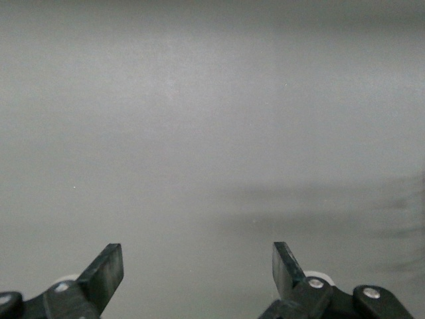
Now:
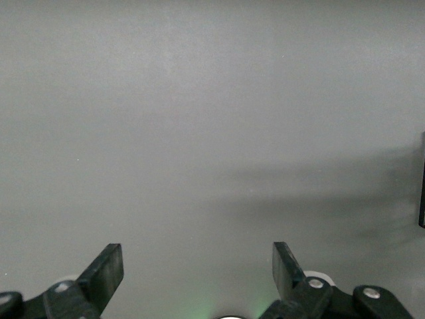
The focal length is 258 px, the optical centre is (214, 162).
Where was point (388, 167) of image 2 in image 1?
[396, 197]
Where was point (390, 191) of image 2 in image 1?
[399, 222]
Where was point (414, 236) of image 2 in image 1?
out of view
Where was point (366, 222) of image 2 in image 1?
[375, 255]
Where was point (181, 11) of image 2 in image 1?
[184, 40]
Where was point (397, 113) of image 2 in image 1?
[403, 142]
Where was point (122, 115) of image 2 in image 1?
[122, 142]
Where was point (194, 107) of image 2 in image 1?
[195, 134]
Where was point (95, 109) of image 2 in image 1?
[94, 135]
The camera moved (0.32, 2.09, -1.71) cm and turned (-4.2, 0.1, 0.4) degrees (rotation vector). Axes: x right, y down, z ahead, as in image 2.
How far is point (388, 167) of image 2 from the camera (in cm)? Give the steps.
Same point in image 1: (396, 197)
Lens distortion: small
Corrected for the turn = (396, 197) rotated by (4.2, -0.1, -0.4) degrees = (394, 177)
Disparity in y = 177 - 167 = 10 px
Pixels from centre = 177 - 162 = 15 px
Depth = (focal length * move down - pixels from centre * move ahead) / disparity = (258 * 2.09 - 15 * (-1.71)) / 10 = (539.22 - (-25.65)) / 10 = 564.87 / 10 = 56.5 cm
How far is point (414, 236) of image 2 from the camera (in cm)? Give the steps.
Same point in image 1: out of view, so can't triangulate
Estimated depth: about 60.1 cm
